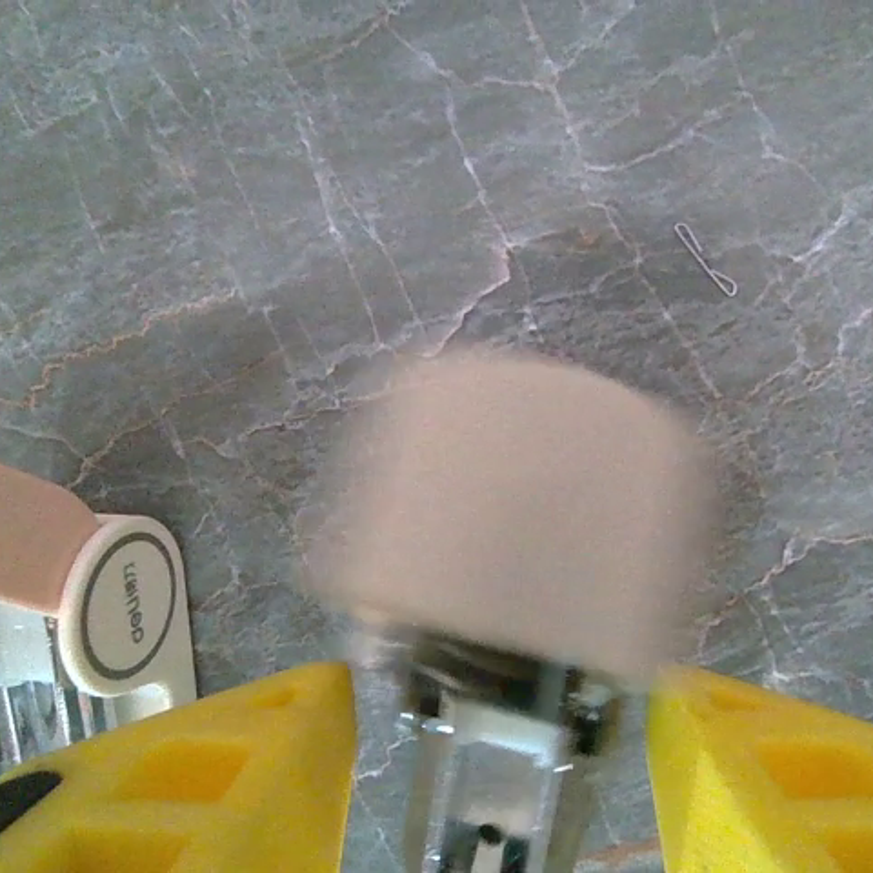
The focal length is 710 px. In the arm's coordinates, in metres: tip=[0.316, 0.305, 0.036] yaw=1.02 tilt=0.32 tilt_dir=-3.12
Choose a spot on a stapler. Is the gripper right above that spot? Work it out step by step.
Stapler: at (519, 535)
Spot straight below the gripper: (503, 698)
Error right in the picture ~ 0.003 m
Error up in the picture ~ 0.023 m
Picture right, in the arm's axes = (cos(yaw), sin(yaw)) = (cos(1.02), sin(1.02)) = (0.523, 0.852)
Picture up, in the arm's axes = (-sin(yaw), cos(yaw)) = (-0.852, 0.523)
Move = error right * picture right + error up * picture up = 0.003 * (0.523, 0.852) + 0.023 * (-0.852, 0.523) = (-0.018, 0.015) m
Target = tip + move = (0.316, 0.305) + (-0.018, 0.015) = (0.298, 0.320) m
Length of the move = sqrt((-0.018)**2 + 0.015**2) = 0.023 m
Lined up (within 0.02 m)? 0.023 >= 0.02, so no
